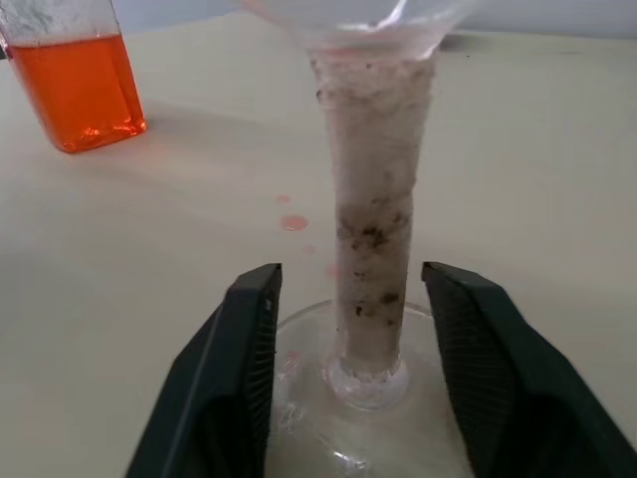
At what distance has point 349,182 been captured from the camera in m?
0.069

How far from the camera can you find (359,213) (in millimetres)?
71

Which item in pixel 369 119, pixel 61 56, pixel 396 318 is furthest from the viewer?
pixel 61 56

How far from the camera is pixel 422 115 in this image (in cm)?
6.4

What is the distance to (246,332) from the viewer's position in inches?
2.68

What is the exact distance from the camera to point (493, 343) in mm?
67

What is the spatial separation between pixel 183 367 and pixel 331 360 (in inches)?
1.89

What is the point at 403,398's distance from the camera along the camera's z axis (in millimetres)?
93

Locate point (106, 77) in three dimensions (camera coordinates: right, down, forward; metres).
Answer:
(-0.127, -0.098, 0.236)

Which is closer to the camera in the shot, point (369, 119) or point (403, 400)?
point (369, 119)

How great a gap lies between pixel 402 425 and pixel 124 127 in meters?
0.250

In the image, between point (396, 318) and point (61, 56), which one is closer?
point (396, 318)

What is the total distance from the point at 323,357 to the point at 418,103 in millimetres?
70

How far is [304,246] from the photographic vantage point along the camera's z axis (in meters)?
0.154

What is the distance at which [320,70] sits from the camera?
0.061m

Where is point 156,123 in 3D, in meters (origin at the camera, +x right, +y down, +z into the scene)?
(-0.116, -0.083, 0.284)

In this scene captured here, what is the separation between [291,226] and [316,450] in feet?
0.315

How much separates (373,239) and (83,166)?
22.4cm

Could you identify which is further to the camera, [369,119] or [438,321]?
[438,321]

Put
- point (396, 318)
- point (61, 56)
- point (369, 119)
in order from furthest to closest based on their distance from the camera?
point (61, 56)
point (396, 318)
point (369, 119)

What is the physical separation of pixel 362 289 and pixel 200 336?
3.2 centimetres

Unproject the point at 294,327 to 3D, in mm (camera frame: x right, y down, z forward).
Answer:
(-6, 26, 113)

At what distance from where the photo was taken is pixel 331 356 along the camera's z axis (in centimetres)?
10.5
